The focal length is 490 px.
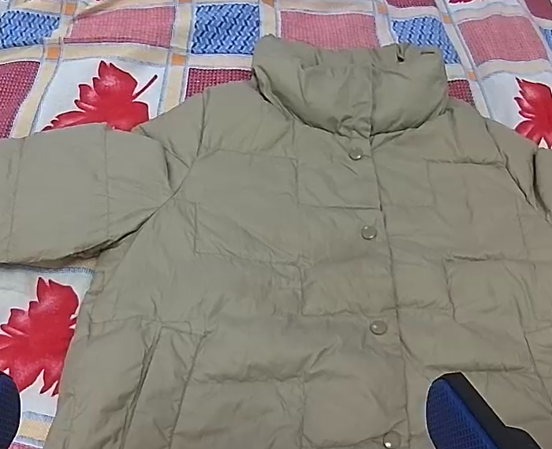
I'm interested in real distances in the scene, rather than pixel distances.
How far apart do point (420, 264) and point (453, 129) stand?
186 mm

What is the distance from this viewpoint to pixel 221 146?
51.7 cm

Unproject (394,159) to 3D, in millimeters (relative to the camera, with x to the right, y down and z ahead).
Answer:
(135, -73, 538)

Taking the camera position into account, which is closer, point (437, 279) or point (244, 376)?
point (244, 376)

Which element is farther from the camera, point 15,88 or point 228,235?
point 15,88

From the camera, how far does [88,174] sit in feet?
1.551

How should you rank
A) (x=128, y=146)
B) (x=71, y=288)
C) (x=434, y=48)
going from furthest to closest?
(x=434, y=48) > (x=128, y=146) > (x=71, y=288)

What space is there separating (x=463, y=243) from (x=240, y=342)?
0.250 metres

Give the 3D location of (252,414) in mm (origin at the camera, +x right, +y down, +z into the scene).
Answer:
(-16, 151, 367)

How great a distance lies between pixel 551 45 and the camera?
2.247ft

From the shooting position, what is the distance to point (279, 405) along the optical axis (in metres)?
0.372

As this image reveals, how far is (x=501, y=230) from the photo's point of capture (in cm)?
48.5

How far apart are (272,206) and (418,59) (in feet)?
0.857

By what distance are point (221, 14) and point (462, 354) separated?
0.534 metres

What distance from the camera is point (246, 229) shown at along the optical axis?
46.7cm

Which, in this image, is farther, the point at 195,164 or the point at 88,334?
the point at 195,164

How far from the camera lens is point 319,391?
37.6cm

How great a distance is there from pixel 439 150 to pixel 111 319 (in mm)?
396

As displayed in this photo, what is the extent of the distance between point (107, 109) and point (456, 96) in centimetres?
46.2

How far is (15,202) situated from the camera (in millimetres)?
446

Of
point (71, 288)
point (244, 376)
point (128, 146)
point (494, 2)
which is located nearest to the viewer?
point (244, 376)

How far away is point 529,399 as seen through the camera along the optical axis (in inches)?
15.15

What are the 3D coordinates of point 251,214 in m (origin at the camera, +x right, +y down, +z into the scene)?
(-0.023, -0.010, 0.478)
